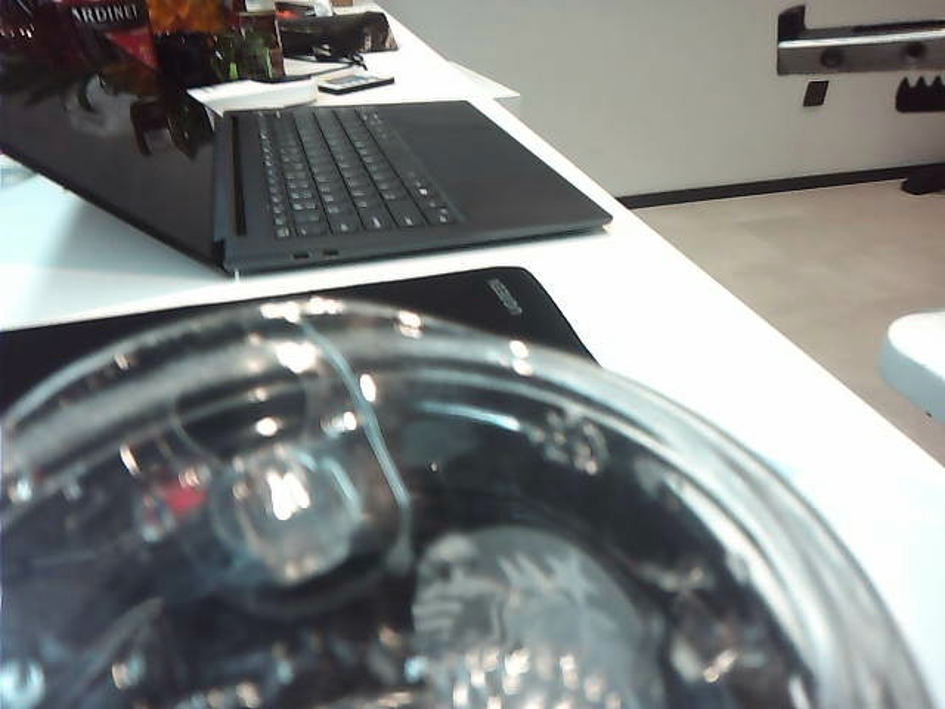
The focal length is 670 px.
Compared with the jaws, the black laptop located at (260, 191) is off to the left.
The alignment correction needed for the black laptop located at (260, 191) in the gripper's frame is 5.2 in to the left and 1.3 in down.
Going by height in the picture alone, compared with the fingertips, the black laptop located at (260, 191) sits higher.
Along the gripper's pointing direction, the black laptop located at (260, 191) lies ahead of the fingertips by 13.5 in.
